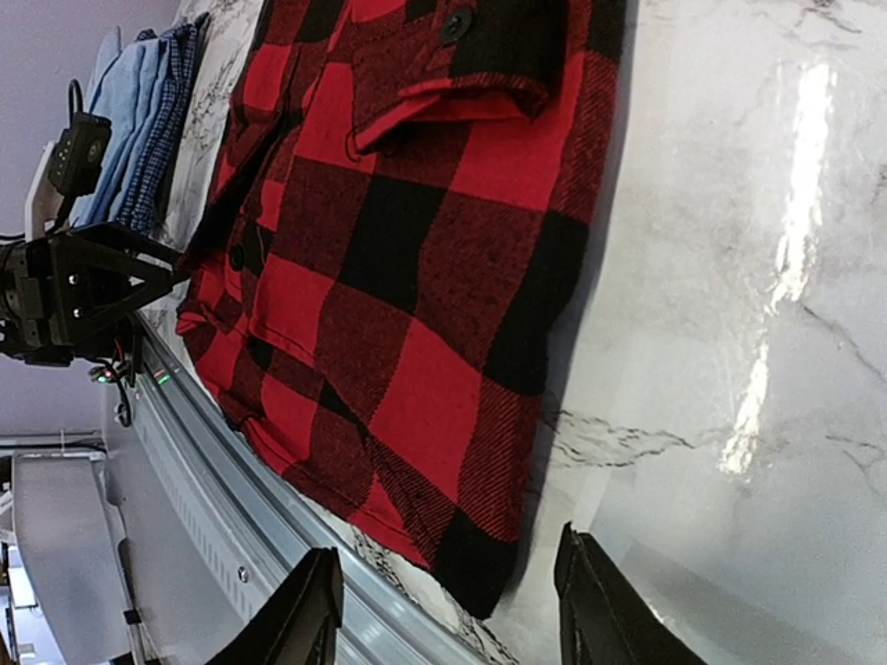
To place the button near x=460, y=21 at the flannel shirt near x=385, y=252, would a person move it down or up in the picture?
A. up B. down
B
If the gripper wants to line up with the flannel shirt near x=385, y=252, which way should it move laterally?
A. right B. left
B
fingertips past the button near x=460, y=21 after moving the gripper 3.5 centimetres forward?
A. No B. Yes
A
